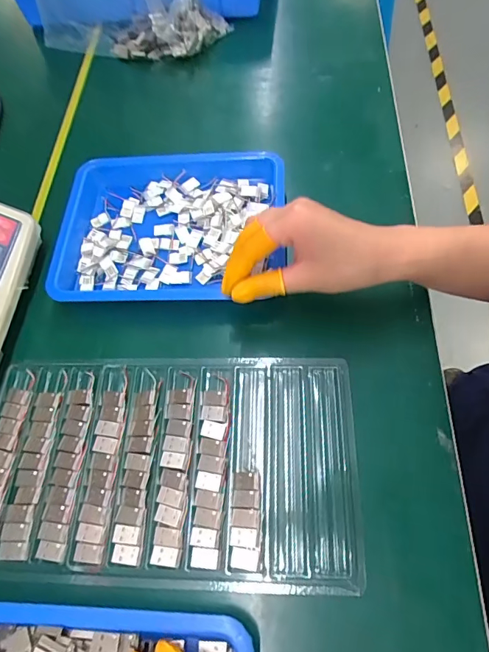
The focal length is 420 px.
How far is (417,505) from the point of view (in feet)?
0.982

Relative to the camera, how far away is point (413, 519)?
296mm

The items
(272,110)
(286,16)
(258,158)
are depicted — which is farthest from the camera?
(286,16)

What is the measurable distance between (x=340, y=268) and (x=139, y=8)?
51.7 centimetres

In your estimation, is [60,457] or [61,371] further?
[61,371]

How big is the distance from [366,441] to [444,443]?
56mm

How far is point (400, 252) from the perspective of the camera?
30.0 centimetres

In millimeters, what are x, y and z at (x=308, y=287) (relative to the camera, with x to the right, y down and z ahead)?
(48, -29, 313)

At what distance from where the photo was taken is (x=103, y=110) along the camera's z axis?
23.07 inches

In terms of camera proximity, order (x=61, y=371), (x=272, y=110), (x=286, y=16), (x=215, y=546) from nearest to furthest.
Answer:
(x=215, y=546)
(x=61, y=371)
(x=272, y=110)
(x=286, y=16)

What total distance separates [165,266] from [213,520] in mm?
227

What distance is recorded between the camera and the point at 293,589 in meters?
0.279

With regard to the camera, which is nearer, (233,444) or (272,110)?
(233,444)

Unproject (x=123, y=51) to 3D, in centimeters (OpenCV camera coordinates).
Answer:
(-16.1, -36.5, 55.4)

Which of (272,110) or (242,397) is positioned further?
(272,110)

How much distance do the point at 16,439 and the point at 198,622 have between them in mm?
197

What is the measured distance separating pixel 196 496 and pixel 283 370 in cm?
11.7

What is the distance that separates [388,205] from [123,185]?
0.281 m

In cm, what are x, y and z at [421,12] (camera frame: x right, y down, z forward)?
(72.7, -128.9, 171.0)

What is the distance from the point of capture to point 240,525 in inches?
11.55

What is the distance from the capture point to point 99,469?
1.045ft

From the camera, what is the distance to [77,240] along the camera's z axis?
429mm

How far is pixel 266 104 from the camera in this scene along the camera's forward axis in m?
0.488
